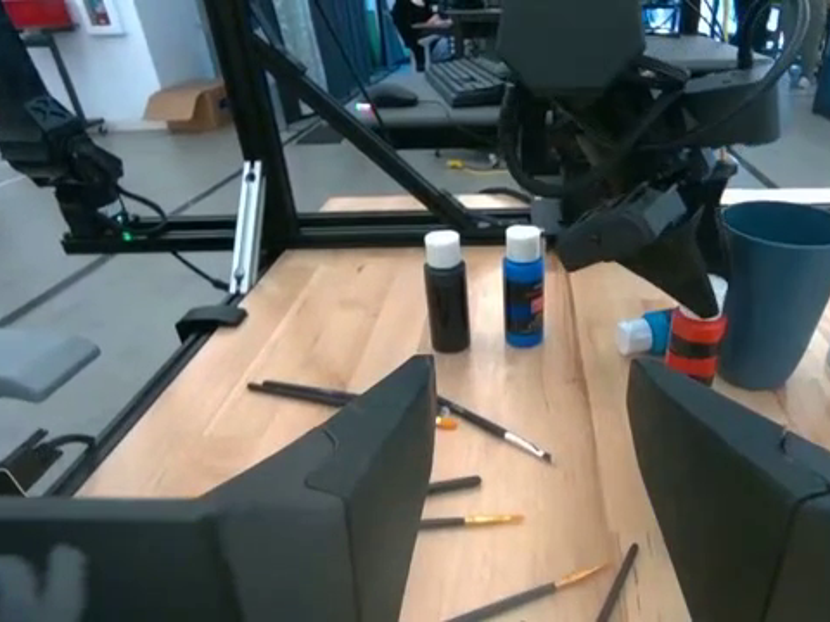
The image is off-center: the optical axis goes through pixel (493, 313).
Could you estimate how far the cup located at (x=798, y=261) is from the gripper's fingertips in each direction? Please give signed x, y, z in cm, where the axes are x right, y up, z backward.
(18.0, 5.1, -23.4)
what's the x/y/z offset of the small bottle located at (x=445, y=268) from the fingertips in cm? camera axes: x right, y up, z backward
(-4.4, 5.4, -32.6)
